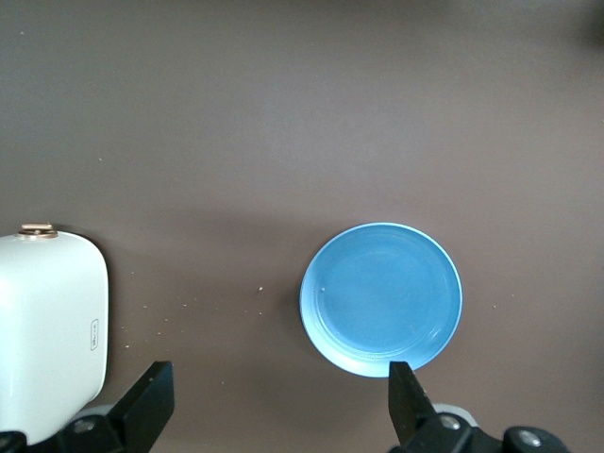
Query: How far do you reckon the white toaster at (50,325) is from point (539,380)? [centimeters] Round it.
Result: 59cm
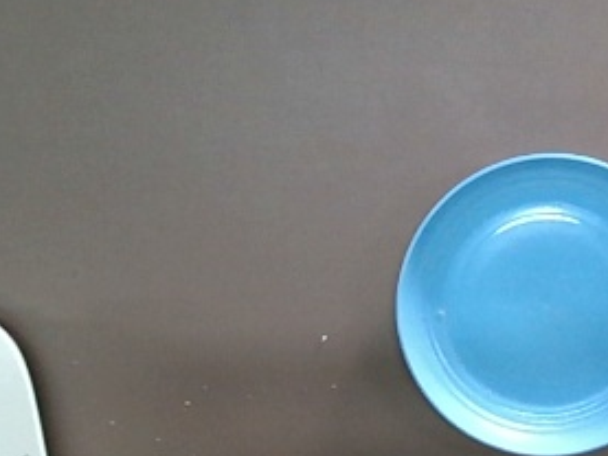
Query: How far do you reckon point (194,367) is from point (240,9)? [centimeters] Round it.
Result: 24cm
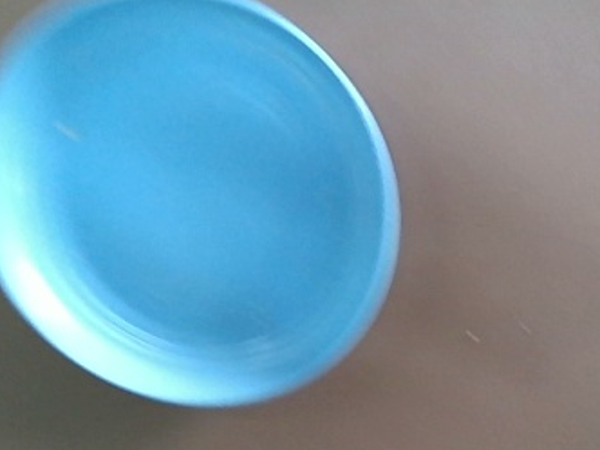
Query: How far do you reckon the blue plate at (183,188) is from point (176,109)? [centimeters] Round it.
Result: 4cm
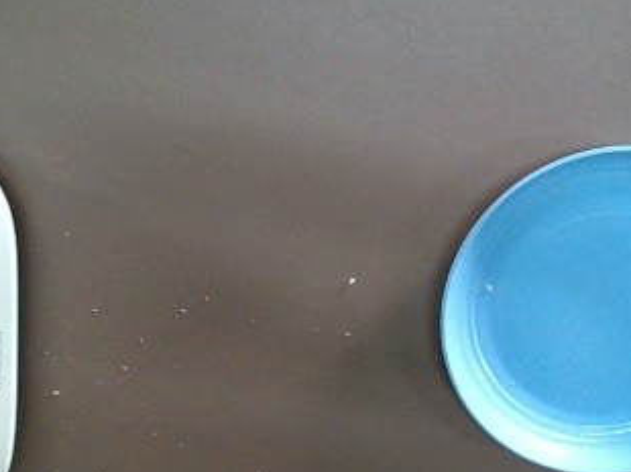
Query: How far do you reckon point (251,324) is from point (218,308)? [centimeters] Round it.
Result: 2cm
